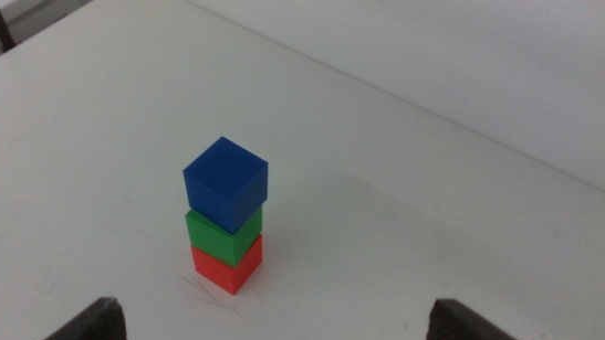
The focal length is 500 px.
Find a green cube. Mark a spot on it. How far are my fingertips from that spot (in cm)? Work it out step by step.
Where the fingertips would meet: at (278, 331), depth: about 11.9 cm
Green cube: at (222, 244), depth: about 44.0 cm
Ahead = object depth - fingertip depth = 44.0 - 11.9 = 32.1 cm
Right of the fingertips: about -3.1 cm
Down from the fingertips: about 0.9 cm
Straight-line distance = sqrt(ahead^2 + right^2 + down^2) = sqrt(32.1^2 + (-3.1)^2 + 0.9^2) = 32.3 cm
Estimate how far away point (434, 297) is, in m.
0.502
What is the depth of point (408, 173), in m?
0.590
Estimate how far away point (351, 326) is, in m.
0.484
